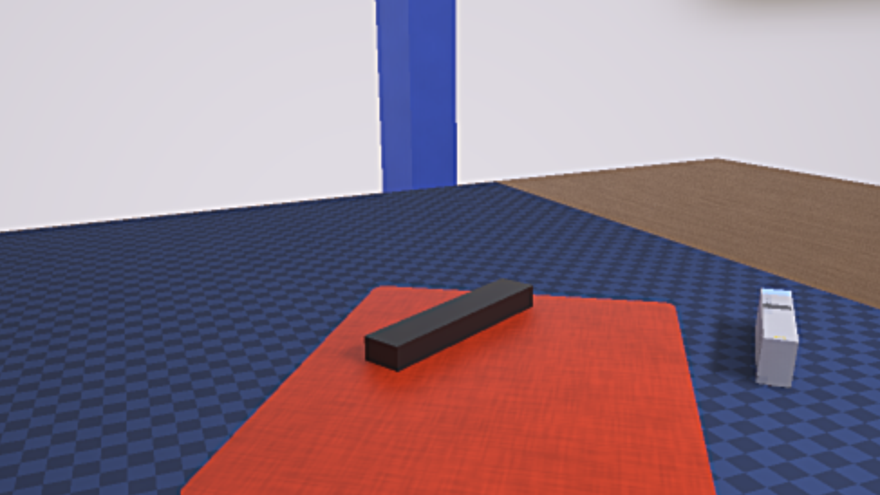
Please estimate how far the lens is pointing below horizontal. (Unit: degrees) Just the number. 15
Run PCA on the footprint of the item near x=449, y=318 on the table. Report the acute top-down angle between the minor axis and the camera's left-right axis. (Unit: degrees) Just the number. 40
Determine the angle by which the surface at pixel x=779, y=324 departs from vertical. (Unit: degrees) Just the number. 90
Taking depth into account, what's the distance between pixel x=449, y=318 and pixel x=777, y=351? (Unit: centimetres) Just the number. 23.8
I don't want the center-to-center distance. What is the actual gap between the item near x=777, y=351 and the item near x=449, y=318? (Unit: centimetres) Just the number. 18.5
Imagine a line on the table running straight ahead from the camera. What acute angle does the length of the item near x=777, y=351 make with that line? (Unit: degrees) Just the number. 21
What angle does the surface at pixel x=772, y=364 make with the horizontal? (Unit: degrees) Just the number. 90
